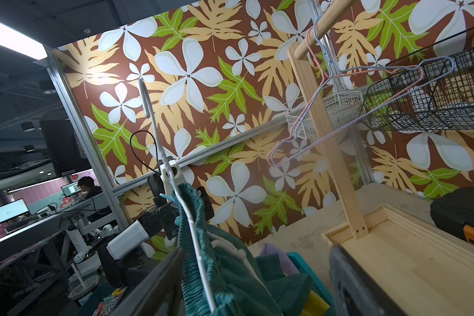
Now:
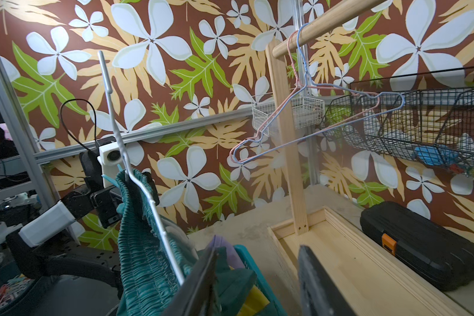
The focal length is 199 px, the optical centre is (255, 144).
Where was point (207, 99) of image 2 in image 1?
[242, 116]
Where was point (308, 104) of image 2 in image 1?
[343, 99]
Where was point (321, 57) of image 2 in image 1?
[349, 48]
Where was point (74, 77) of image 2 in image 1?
[134, 120]
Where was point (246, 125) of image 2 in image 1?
[283, 133]
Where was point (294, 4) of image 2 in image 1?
[311, 6]
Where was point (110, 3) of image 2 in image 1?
[154, 54]
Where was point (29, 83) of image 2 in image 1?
[104, 132]
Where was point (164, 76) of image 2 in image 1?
[202, 103]
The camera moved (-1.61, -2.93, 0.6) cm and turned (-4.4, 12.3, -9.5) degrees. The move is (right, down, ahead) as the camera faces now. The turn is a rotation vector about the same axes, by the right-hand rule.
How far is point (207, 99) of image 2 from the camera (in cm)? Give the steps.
Same point in image 1: (242, 116)
Lens distortion: small
Corrected for the turn = (242, 116) rotated by (4.4, -12.3, 9.5) degrees = (204, 93)
Disparity in y = 93 - 99 = -6 px, too small to triangulate
Depth by eye ≈ 79.6 cm
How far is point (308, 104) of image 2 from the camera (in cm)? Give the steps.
Same point in image 1: (343, 99)
Lens distortion: small
Corrected for the turn = (343, 99) rotated by (4.4, -12.3, 9.5) degrees = (304, 97)
Disparity in y = 97 - 104 = -7 px, too small to triangulate
Depth by eye ≈ 89.6 cm
